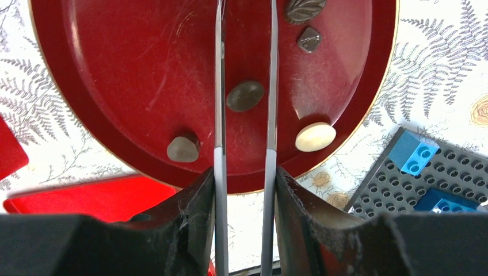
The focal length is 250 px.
If the items were numbered upward starting from the bottom of the picture, which of the dark diamond at column 309, row 39 or the dark oval chocolate at column 245, row 96 gets the smaller number?
(a) the dark oval chocolate
(b) the dark diamond

(a)

A gripper heading camera-left to come level with the pale disc at column 315, row 137 halts here. Which error is this, stopped short or overshot?
(a) stopped short
(b) overshot

(b)

